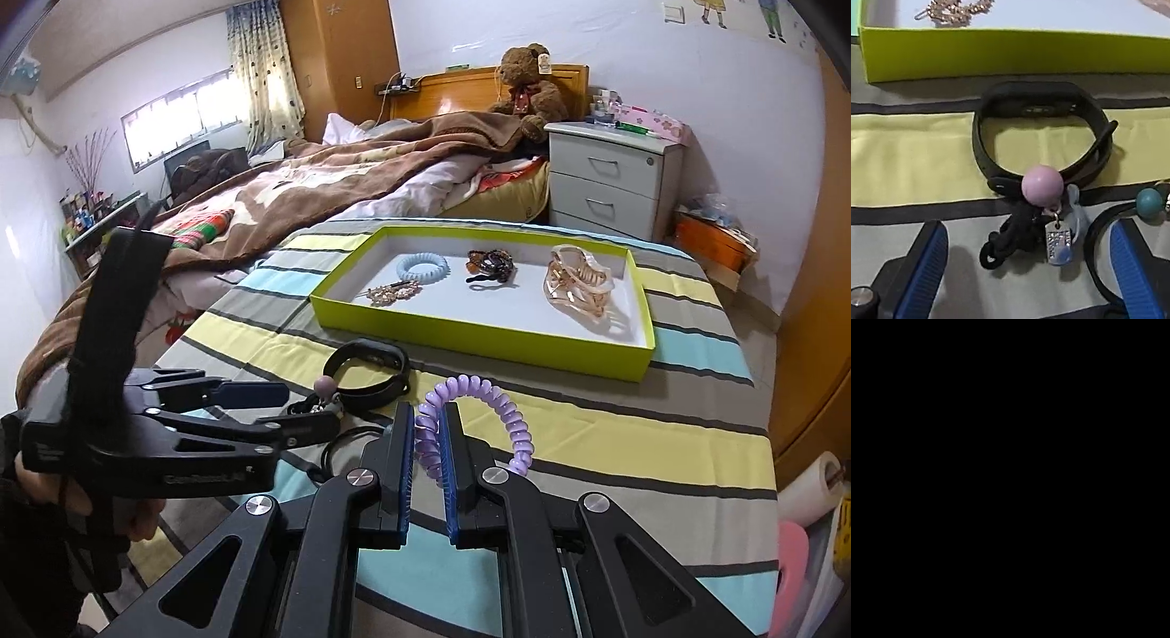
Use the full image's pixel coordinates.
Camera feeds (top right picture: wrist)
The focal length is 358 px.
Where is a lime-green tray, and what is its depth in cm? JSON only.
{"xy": [1062, 51], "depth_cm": 17.5}
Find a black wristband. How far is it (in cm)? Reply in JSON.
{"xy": [1042, 136], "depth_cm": 16.6}
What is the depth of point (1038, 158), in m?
0.16
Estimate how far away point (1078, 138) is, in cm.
17.0
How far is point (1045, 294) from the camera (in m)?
0.12
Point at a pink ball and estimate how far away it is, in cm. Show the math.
Location: (1042, 185)
Edges: (1022, 178), (1062, 195)
Span in pixels = √((1062 - 1022)² + (195 - 178)²) = 43 px
Physical span ≈ 1.5 cm
Distance from the camera = focal length × physical span / span in pixels = 358 × 1.5 / 43 = 12.5 cm
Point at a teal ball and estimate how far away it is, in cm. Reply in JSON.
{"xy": [1149, 201], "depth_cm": 14.6}
